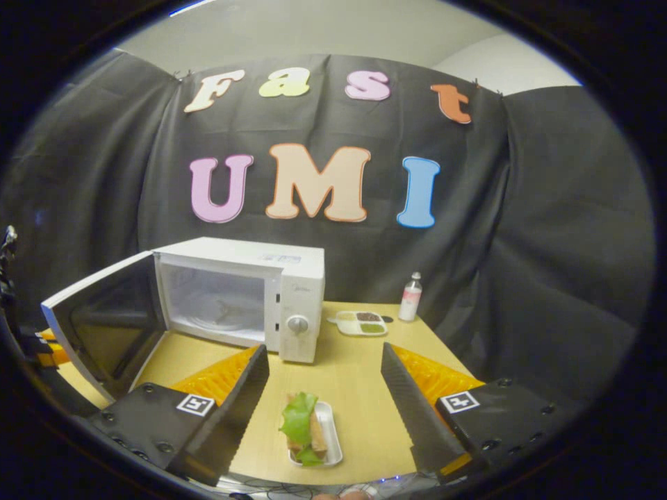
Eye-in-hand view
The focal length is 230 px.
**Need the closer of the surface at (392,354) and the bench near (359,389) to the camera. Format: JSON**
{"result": "surface at (392,354)"}

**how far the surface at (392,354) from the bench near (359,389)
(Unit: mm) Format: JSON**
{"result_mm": 384}

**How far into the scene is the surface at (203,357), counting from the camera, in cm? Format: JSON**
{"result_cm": 41.0}

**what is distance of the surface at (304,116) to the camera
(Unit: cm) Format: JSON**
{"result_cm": 76.0}

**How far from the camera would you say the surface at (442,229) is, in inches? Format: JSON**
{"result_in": 33.7}

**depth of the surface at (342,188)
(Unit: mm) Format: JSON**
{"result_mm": 821}

